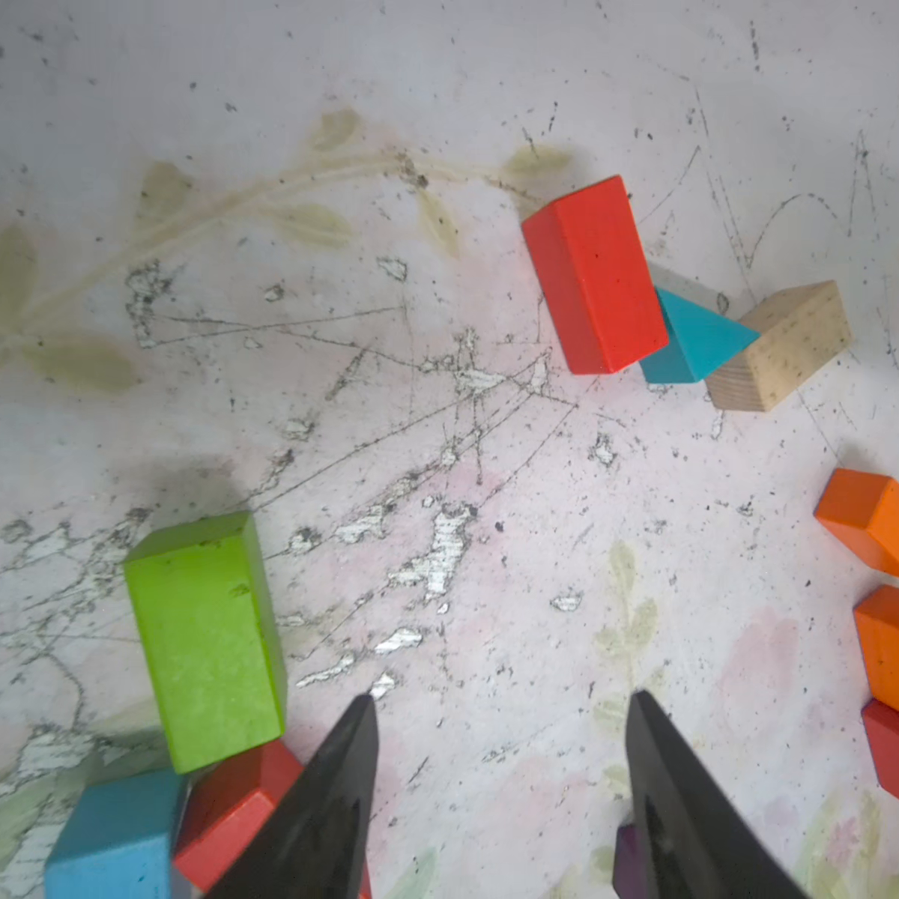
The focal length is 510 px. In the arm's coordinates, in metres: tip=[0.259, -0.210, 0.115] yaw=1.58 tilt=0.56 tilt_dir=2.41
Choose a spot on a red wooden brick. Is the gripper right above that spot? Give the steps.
Red wooden brick: pixel (236, 797)
Going straight down, the gripper lands at: (397, 565)
Error right in the image ≈ -0.055 m
Error up in the image ≈ -0.055 m
Image right, in the arm's axes = (cos(yaw), sin(yaw)) = (cos(1.58), sin(1.58)) = (-0.009, 1.000)
Image up, in the arm's axes = (-sin(yaw), cos(yaw)) = (-1.000, -0.009)
Move = error right * image right + error up * image up = -0.055 * (-0.009, 1.000) + (-0.055) * (-1.000, -0.009) = (0.055, -0.055) m
New position = tip + move = (0.259, -0.210) + (0.055, -0.055) = (0.314, -0.265) m
Distance to move = sqrt(0.055^2 + (-0.055)^2) = 0.078 m
Lined up (within 0.02 m)? 0.078 >= 0.02, so no
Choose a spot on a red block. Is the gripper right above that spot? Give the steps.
Red block: pixel (580, 235)
Going straight down, the gripper lands at: (397, 565)
Error right in the image ≈ 0.058 m
Error up in the image ≈ 0.110 m
Image right, in the arm's axes = (cos(yaw), sin(yaw)) = (cos(1.58), sin(1.58)) = (-0.009, 1.000)
Image up, in the arm's axes = (-sin(yaw), cos(yaw)) = (-1.000, -0.009)
Move = error right * image right + error up * image up = 0.058 * (-0.009, 1.000) + 0.110 * (-1.000, -0.009) = (-0.111, 0.057) m
New position = tip + move = (0.259, -0.210) + (-0.111, 0.057) = (0.148, -0.153) m
Distance to move = sqrt((-0.111)^2 + 0.057^2) = 0.125 m
Lined up (within 0.02 m)? 0.125 >= 0.02, so no
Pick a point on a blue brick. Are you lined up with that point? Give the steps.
Blue brick: pixel (111, 853)
Going straight down, the gripper lands at: (397, 565)
Error right in the image ≈ -0.086 m
Error up in the image ≈ -0.058 m
Image right, in the arm's axes = (cos(yaw), sin(yaw)) = (cos(1.58), sin(1.58)) = (-0.009, 1.000)
Image up, in the arm's axes = (-sin(yaw), cos(yaw)) = (-1.000, -0.009)
Move = error right * image right + error up * image up = -0.086 * (-0.009, 1.000) + (-0.058) * (-1.000, -0.009) = (0.059, -0.085) m
New position = tip + move = (0.259, -0.210) + (0.059, -0.085) = (0.318, -0.295) m
Distance to move = sqrt(0.059^2 + (-0.085)^2) = 0.103 m
Lined up (within 0.02 m)? 0.103 >= 0.02, so no
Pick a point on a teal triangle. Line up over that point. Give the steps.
Teal triangle: pixel (710, 338)
Going straight down, the gripper lands at: (397, 565)
Error right in the image ≈ 0.117 m
Error up in the image ≈ 0.080 m
Image right, in the arm's axes = (cos(yaw), sin(yaw)) = (cos(1.58), sin(1.58)) = (-0.009, 1.000)
Image up, in the arm's axes = (-sin(yaw), cos(yaw)) = (-1.000, -0.009)
Move = error right * image right + error up * image up = 0.117 * (-0.009, 1.000) + 0.080 * (-1.000, -0.009) = (-0.081, 0.116) m
New position = tip + move = (0.259, -0.210) + (-0.081, 0.116) = (0.178, -0.094) m
Distance to move = sqrt((-0.081)^2 + 0.116^2) = 0.141 m
Lined up before moving (within 0.02 m)? 0.141 >= 0.02, so no
